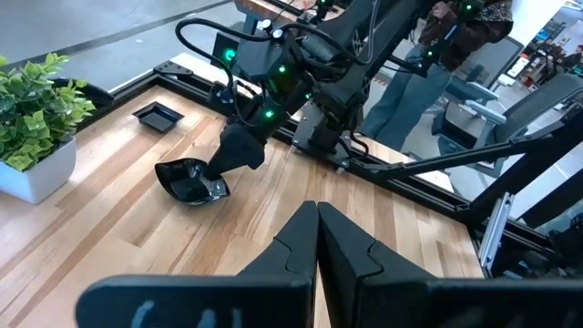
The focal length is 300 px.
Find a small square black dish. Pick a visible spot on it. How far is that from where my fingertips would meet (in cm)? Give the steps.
Where the fingertips would meet: at (321, 218), depth ~ 11.0 cm
Small square black dish: at (157, 117), depth ~ 52.1 cm
Ahead = object depth - fingertip depth = 52.1 - 11.0 = 41.1 cm
Right of the fingertips ~ -25.2 cm
Down from the fingertips ~ -10.7 cm
Total distance = sqrt(ahead**2 + right**2 + down**2) = sqrt(41.1**2 + (-25.2)**2 + (-10.7)**2) = 49.4 cm
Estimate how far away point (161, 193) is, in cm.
41.5
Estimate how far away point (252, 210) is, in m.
0.454
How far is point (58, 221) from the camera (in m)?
0.334
